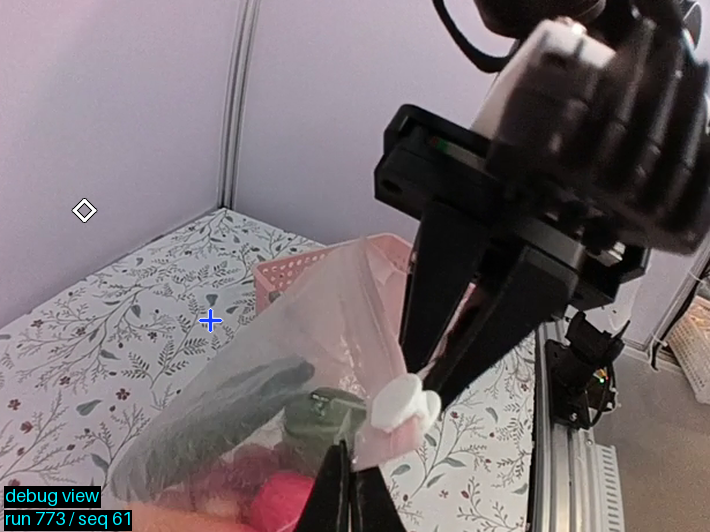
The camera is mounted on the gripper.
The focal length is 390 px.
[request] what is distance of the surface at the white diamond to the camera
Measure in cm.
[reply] 51.5
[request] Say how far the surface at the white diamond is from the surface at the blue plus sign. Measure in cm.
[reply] 27.4
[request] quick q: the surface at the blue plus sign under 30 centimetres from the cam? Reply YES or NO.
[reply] NO
